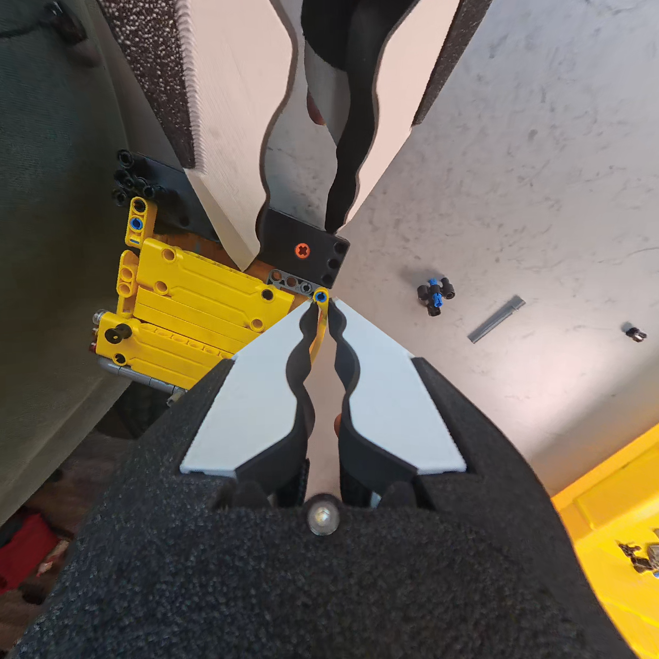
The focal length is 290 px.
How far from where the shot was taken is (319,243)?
0.138 meters

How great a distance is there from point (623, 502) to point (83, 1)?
45.2 centimetres

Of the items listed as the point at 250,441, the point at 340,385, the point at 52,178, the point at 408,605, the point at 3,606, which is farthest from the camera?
the point at 3,606

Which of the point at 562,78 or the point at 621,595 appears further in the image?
the point at 621,595

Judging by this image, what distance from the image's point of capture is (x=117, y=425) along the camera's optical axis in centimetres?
30.4

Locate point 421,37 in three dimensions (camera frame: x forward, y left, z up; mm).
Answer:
(82, -26, 82)

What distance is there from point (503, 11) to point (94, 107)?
21.9cm

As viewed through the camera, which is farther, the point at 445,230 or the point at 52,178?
the point at 445,230

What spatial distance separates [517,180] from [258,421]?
20.0 cm

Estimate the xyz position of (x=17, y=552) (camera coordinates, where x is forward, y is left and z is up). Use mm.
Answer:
(1537, 1667, -1189)

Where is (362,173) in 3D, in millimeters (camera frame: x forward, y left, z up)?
(117, -13, 63)

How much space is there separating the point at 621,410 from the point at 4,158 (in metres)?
0.409

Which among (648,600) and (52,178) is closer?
(52,178)

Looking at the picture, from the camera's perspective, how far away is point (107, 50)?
16.9 cm

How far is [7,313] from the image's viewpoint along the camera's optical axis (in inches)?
5.39

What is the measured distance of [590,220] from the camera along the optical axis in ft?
0.591

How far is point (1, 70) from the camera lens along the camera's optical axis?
0.121m

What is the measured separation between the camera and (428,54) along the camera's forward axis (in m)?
0.087

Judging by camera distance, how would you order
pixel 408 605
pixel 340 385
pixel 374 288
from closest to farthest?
1. pixel 408 605
2. pixel 374 288
3. pixel 340 385

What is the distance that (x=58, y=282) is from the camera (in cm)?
15.8

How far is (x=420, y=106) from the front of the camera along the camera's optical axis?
10.3 centimetres

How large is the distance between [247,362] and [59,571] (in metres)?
3.058

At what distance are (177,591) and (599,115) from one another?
0.841 feet
